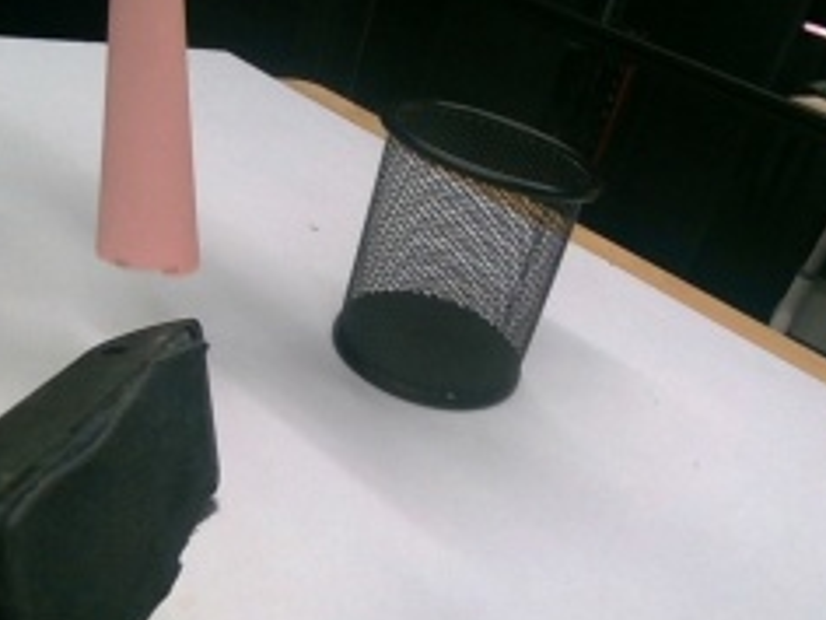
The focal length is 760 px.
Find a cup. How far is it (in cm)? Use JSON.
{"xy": [460, 253], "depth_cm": 27.2}
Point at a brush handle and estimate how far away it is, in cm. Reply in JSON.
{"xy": [145, 71], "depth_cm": 21.9}
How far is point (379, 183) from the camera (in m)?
0.288
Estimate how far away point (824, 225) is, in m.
1.632
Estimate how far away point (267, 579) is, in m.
0.205
